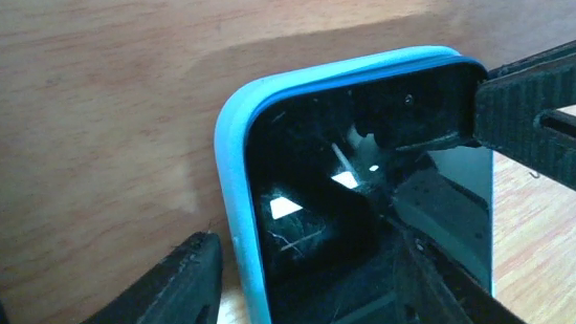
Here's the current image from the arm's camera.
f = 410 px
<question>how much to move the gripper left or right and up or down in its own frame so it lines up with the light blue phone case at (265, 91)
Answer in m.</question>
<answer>Left: 0.010 m / up: 0.036 m</answer>
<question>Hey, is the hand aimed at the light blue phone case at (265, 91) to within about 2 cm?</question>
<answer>No</answer>
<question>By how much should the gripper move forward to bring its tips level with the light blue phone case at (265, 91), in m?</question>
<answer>Approximately 0.011 m</answer>
